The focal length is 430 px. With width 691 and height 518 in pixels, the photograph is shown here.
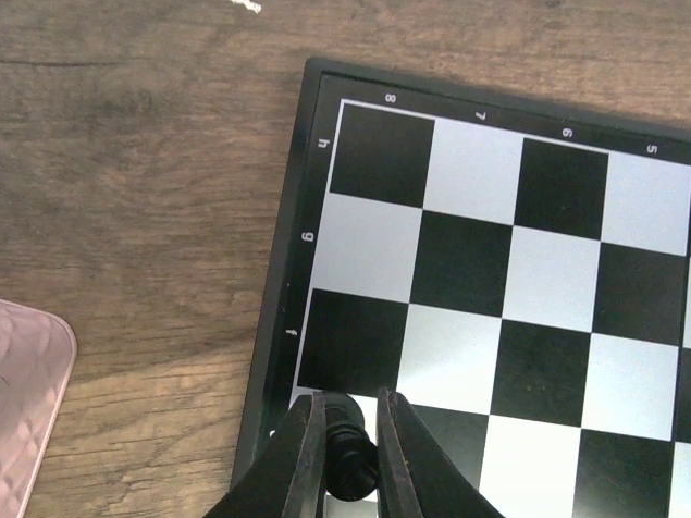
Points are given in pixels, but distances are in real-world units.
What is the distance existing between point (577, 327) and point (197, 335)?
13.1 cm

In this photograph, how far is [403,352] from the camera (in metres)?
0.137

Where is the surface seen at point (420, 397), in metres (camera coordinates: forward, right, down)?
(0.136, 0.024, 0.045)

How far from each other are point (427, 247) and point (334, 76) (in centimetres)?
6.6

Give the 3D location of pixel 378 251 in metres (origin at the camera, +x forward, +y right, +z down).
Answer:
(0.140, 0.011, -0.002)

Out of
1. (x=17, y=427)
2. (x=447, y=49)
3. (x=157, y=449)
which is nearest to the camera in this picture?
(x=17, y=427)

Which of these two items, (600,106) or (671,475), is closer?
(671,475)

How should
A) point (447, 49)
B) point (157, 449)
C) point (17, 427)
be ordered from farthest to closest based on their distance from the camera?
1. point (447, 49)
2. point (157, 449)
3. point (17, 427)

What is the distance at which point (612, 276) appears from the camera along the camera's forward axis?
5.67 inches

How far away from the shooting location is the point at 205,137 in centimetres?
15.7

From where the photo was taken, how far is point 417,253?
5.54 inches

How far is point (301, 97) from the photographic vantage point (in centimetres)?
14.5

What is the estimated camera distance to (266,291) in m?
0.139

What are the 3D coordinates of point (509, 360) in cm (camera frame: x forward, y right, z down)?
(13.9, 5.4, 3.4)

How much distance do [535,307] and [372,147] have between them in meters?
0.077

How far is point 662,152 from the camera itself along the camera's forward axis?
5.89 inches

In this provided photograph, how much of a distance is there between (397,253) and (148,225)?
0.293ft

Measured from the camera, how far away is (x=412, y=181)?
0.469ft

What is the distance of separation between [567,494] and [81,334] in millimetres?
173

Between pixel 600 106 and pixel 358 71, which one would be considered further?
pixel 600 106

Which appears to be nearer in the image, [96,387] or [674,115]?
[96,387]

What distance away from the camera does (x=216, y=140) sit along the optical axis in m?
0.157

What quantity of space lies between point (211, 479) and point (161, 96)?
0.139 meters
